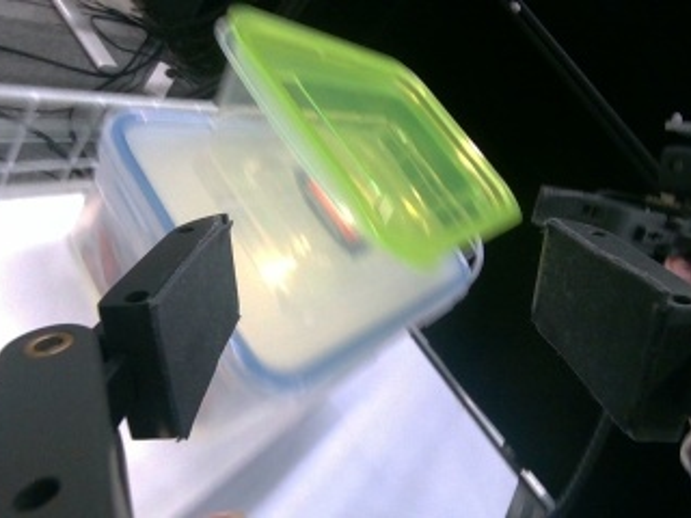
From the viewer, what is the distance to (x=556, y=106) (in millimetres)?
1115

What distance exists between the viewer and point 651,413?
78 mm

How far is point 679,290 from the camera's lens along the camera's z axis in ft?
0.244

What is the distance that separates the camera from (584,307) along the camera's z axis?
0.304ft

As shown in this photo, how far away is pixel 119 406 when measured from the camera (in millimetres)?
72

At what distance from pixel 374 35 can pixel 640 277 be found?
1353 mm

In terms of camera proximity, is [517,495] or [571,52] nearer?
[517,495]

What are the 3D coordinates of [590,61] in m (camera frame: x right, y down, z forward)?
(0.580, -0.468, 1.089)

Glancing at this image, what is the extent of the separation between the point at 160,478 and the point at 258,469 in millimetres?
94

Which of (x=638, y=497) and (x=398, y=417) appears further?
(x=638, y=497)

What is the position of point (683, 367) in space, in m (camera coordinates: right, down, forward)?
(0.055, 0.018, 0.075)

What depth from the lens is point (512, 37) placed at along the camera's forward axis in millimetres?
1143

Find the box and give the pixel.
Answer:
(273, 214)

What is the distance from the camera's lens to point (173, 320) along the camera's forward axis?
3.09 inches

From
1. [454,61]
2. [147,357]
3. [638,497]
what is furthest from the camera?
[454,61]

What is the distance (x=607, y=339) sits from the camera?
0.086m

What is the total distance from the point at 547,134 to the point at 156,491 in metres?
1.109

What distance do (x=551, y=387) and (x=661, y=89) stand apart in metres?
0.729
